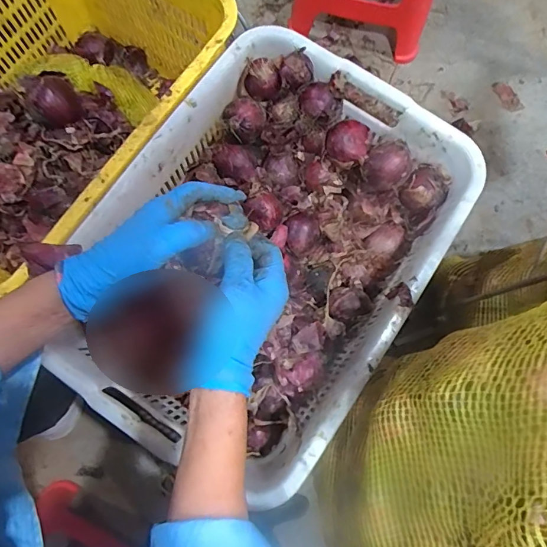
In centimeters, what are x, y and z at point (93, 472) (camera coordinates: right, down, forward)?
(-33.5, 37.1, 81.5)

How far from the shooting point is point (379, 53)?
105.4cm

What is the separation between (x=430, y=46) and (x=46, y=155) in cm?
88.0

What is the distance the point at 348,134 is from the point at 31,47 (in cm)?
63.9

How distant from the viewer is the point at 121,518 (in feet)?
2.581

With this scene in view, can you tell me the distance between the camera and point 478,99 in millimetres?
1016

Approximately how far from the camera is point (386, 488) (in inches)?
17.74

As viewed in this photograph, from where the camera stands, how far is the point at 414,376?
46.1 cm

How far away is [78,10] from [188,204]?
0.782 metres

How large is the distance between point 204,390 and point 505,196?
0.874 meters

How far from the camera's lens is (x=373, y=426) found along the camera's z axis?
1.514 feet

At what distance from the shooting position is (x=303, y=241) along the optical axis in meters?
0.751

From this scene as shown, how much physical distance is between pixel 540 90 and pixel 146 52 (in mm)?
903

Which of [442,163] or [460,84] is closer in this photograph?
[442,163]

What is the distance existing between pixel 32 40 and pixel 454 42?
3.024 ft

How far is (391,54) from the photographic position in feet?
3.432

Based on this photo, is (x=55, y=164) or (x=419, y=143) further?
(x=55, y=164)

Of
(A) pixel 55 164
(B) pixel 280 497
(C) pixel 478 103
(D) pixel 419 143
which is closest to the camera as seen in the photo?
(B) pixel 280 497

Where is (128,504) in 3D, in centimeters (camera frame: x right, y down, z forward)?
(-26.4, 42.0, 79.7)

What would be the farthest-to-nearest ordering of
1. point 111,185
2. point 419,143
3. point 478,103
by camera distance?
1. point 478,103
2. point 419,143
3. point 111,185

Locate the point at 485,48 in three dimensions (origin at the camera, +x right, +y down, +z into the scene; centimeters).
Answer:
(50.8, -54.0, 104.9)

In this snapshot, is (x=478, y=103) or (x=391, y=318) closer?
(x=391, y=318)

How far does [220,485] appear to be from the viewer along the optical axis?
1.076 ft
